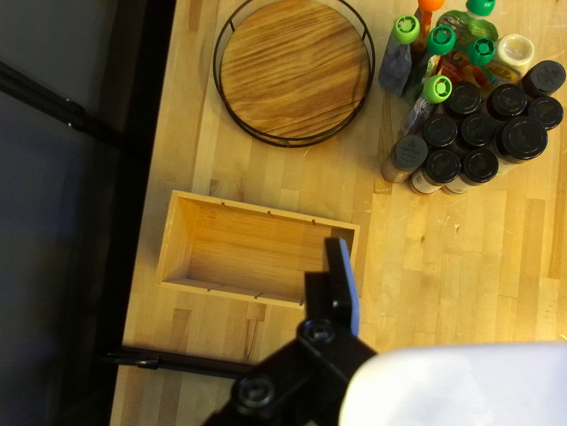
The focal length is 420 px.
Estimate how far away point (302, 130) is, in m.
0.632
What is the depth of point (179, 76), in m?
0.680
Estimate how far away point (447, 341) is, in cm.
61.3
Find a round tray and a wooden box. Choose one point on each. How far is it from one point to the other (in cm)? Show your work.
Round tray: at (293, 59), depth ≈ 64.2 cm
Wooden box: at (242, 248), depth ≈ 63.9 cm
Offset across the image ≈ 29.9 cm
Depth offset = 64.2 - 63.9 = 0.3 cm
Distance = sqrt(offset across the image^2 + depth offset^2) = sqrt(29.9^2 + 0.3^2) = 29.9 cm
